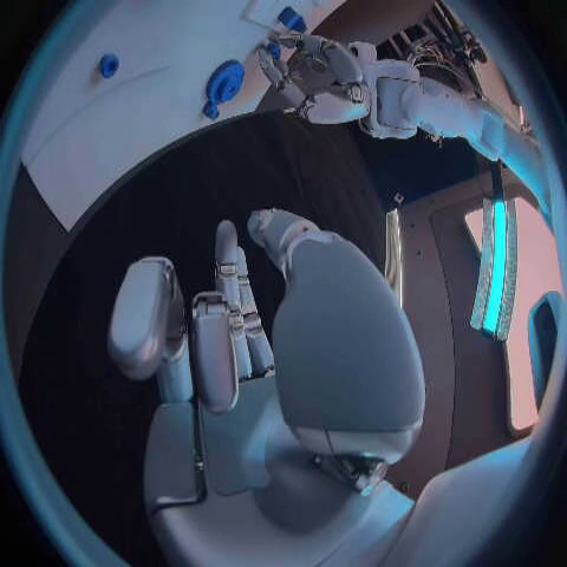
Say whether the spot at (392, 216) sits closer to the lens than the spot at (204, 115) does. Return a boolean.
false
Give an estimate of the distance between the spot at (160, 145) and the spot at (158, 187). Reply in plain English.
As the crow flies, the spot at (160, 145) to the spot at (158, 187) is 1.9 in.
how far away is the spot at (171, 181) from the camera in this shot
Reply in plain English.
The camera is separated from the spot at (171, 181) by 7.2 in.
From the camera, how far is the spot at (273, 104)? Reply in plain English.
The picture puts the spot at (273, 104) at a depth of 12.4 in.
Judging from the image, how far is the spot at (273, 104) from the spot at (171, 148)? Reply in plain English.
The spot at (273, 104) and the spot at (171, 148) are 11.6 in apart.
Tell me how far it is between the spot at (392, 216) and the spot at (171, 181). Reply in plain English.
The real-world distance between the spot at (392, 216) and the spot at (171, 181) is approximately 116.8 in.
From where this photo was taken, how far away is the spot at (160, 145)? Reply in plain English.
From where the picture was taken, the spot at (160, 145) is about 5.7 in away.
